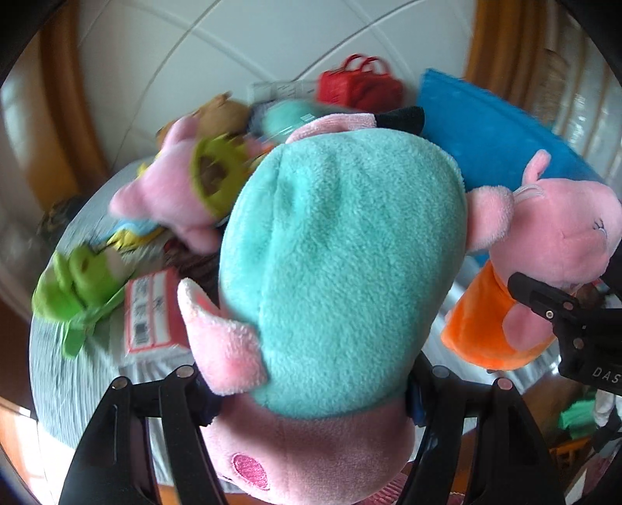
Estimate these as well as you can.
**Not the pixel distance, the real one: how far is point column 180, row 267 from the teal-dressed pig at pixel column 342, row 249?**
13.7in

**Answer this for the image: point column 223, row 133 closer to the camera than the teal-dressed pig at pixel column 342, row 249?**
No

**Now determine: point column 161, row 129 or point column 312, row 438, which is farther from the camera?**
Point column 161, row 129

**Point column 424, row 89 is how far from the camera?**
19.4in

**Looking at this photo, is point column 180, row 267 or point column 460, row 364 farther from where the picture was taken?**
Point column 180, row 267

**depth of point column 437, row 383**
2.7in

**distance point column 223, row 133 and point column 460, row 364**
27.5in

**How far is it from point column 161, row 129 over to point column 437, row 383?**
30.9in

